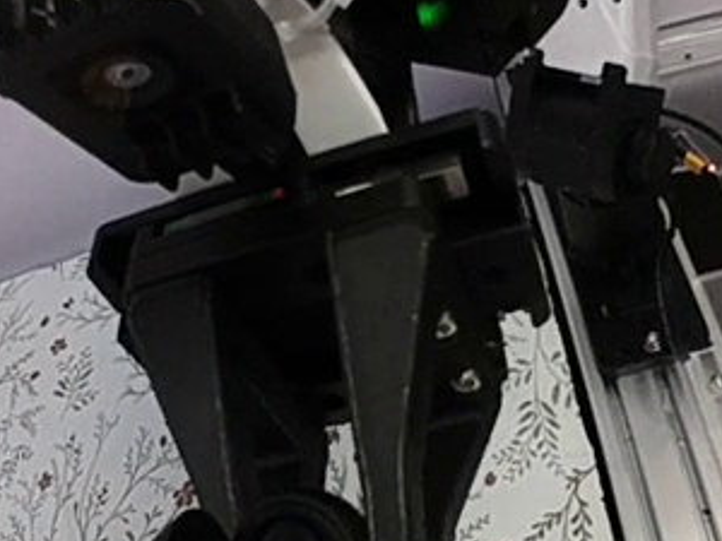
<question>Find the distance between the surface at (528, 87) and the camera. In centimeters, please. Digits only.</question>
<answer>42.2</answer>
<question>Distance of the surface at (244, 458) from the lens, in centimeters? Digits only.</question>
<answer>15.3</answer>
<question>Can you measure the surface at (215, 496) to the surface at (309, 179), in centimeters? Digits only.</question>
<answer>7.0</answer>
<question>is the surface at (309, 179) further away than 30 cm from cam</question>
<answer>no</answer>
